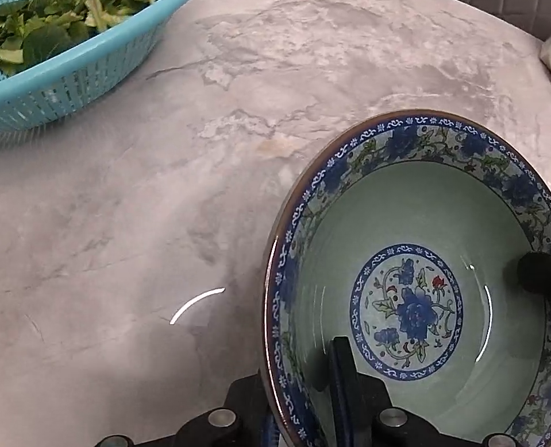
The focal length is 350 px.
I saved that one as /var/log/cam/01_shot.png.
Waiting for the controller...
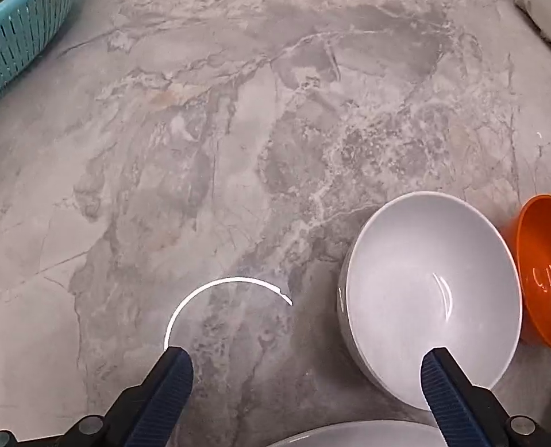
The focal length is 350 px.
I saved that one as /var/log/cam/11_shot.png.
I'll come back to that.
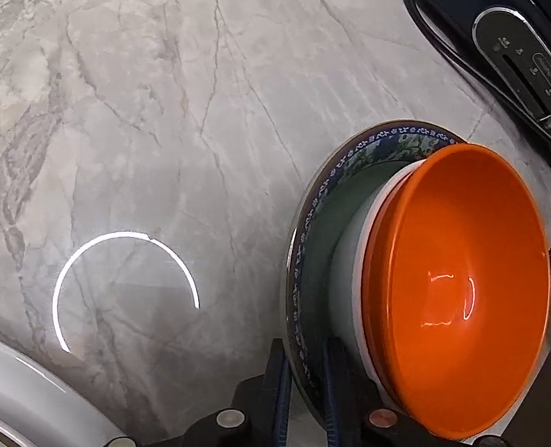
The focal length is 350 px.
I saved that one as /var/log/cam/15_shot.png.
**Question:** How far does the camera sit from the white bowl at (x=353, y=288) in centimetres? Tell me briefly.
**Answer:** About 10.6cm.

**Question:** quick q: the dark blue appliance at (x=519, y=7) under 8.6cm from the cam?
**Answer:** No

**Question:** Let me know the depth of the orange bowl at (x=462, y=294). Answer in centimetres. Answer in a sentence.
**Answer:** It's 15.3cm away.

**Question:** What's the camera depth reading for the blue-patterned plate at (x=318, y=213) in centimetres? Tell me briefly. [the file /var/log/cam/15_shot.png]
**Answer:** Roughly 12.3cm.

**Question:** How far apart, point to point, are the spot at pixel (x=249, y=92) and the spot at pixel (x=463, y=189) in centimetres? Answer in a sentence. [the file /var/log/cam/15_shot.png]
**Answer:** I get 11.9cm.

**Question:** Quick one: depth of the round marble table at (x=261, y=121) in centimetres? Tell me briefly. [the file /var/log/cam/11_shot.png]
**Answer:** Roughly 22.6cm.

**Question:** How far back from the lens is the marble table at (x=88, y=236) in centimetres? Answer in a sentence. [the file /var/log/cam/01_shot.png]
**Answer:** That's 19.7cm.

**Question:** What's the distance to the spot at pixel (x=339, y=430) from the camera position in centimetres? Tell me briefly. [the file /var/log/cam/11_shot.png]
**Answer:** Estimated at 14.9cm.

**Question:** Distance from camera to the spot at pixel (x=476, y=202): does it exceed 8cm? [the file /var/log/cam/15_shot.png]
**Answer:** Yes

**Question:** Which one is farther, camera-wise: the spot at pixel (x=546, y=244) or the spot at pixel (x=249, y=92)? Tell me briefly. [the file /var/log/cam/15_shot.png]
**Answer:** The spot at pixel (x=249, y=92).

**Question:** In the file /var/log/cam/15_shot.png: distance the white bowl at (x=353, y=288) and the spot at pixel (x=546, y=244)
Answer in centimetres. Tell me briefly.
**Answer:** roughly 10.6cm

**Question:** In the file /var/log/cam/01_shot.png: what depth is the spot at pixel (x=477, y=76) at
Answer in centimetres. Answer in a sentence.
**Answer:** I'd estimate 35.9cm.

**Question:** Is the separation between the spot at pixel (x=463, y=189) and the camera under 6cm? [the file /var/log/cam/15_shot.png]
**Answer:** No

